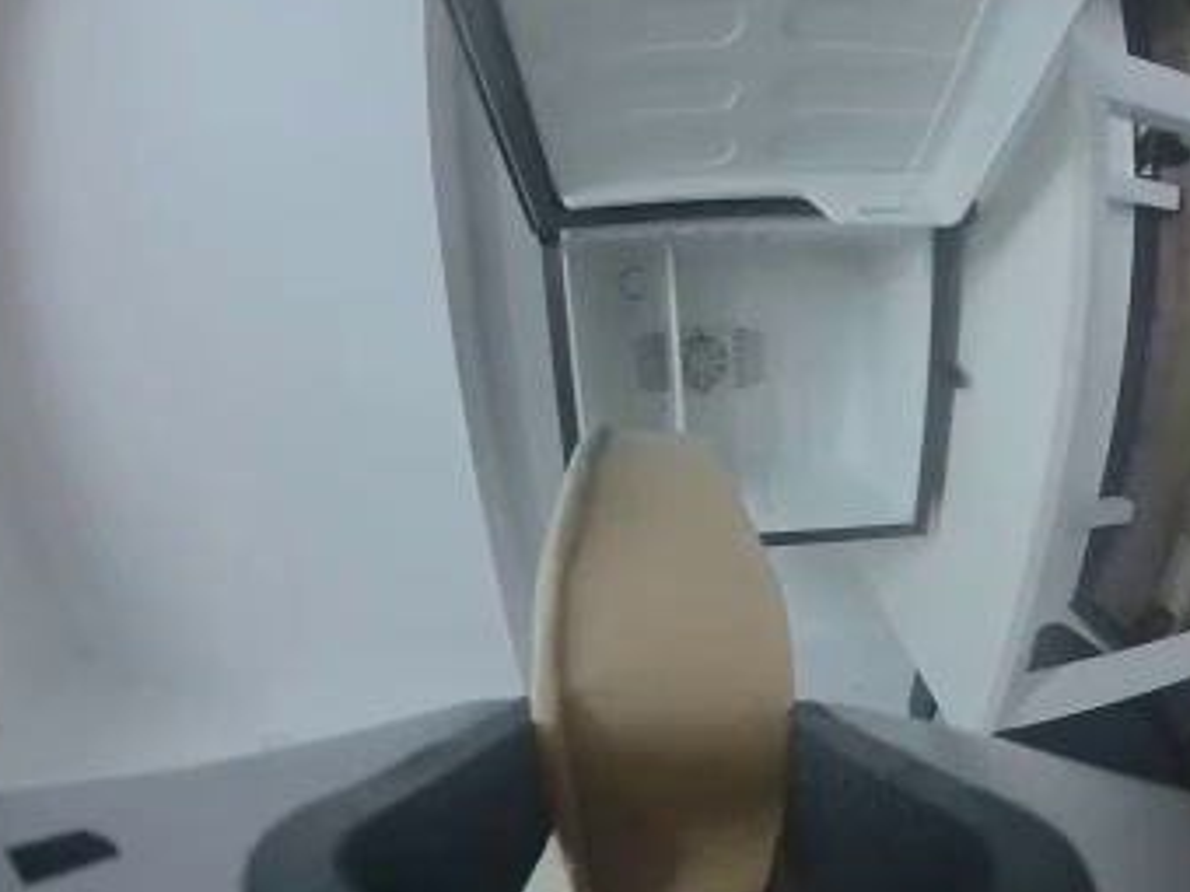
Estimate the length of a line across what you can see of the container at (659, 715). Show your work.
True size ≈ 4.7 cm
Opposite edges: (530, 676), (792, 676)
Apparent size = 792 - 530 = 262 px
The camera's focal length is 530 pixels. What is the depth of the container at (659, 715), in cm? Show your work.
Distance = focal length · true size / apparent size = 530 · 4.7 / 262 = 9.5 cm
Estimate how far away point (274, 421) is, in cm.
90.8
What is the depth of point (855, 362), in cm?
78.3
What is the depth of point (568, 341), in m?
0.592
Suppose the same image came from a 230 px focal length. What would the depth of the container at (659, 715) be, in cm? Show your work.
Distance = focal length · true size / apparent size = 230 · 4.7 / 262 = 4.1 cm
